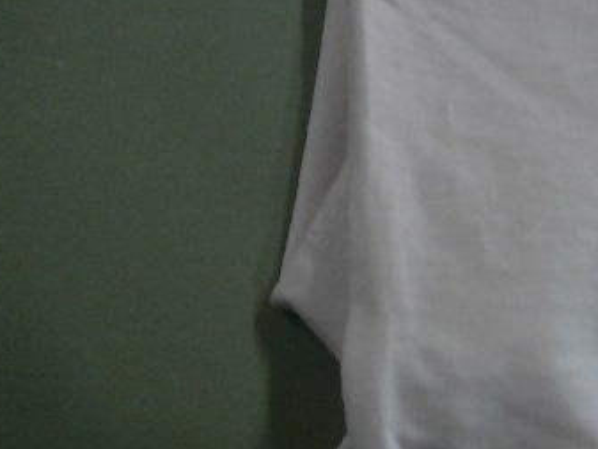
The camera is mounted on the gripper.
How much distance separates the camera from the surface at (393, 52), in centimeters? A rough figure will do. 19 centimeters
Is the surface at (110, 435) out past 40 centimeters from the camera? no
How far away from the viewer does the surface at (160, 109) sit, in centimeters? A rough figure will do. 18 centimeters
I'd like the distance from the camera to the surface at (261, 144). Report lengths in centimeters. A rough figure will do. 19 centimeters
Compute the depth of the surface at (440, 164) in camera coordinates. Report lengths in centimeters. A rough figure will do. 19 centimeters
